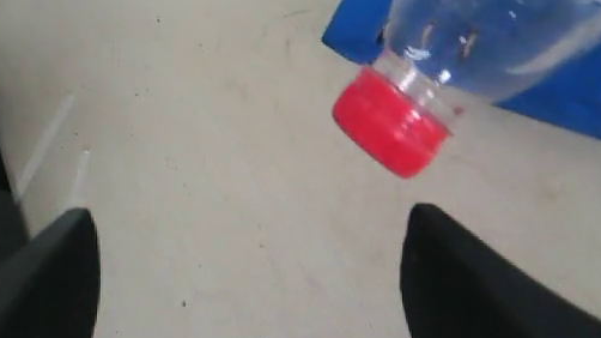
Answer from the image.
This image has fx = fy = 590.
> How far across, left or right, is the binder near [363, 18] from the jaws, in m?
Right: 0.052 m.
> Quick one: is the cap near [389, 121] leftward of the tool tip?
No.
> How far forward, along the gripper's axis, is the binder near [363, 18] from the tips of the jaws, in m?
Around 0.148 m.
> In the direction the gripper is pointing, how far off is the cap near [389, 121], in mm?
Around 49 mm.
